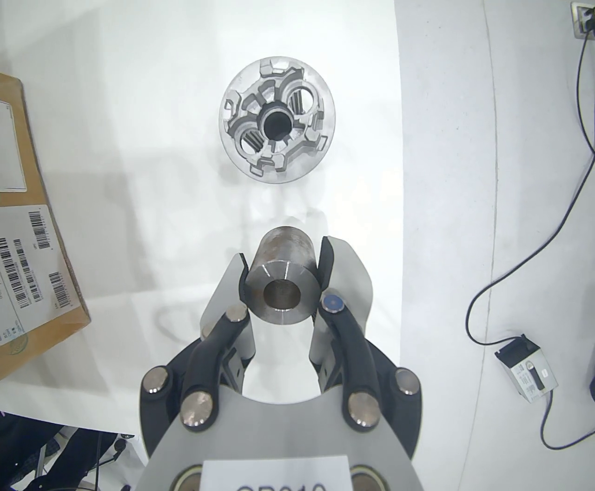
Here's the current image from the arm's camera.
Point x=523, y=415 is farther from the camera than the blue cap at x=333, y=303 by 76.3cm.
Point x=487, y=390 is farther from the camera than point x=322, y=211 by 65.8cm.
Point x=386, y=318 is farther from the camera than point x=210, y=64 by 3.8cm.
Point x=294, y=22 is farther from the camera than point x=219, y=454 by 9.2cm.
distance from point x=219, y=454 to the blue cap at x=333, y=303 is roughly 5.3cm
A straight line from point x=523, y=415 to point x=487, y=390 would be 25.9cm long.
